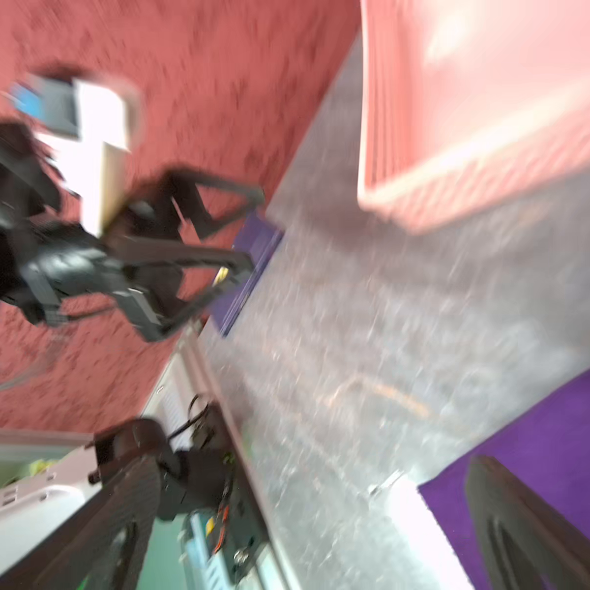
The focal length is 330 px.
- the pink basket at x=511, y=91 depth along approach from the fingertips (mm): 281
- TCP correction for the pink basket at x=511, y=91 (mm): right 182 and up 105
